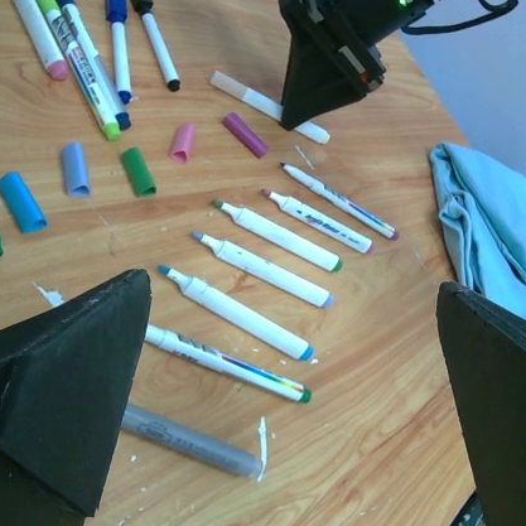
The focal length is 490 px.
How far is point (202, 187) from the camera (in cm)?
34.2
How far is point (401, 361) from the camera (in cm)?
38.2
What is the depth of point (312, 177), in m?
0.415
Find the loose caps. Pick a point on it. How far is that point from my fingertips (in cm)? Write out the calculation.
Where the fingertips would meet: pixel (291, 289), depth ≈ 14.9 cm
Loose caps: pixel (23, 202), depth ≈ 24.7 cm
Ahead = object depth - fingertip depth = 24.7 - 14.9 = 9.8 cm
Right of the fingertips ≈ -13.6 cm
Down from the fingertips ≈ -3.1 cm
Total distance = √(ahead² + right² + down²) = √(9.8² + (-13.6)² + (-3.1)²) = 17.0 cm
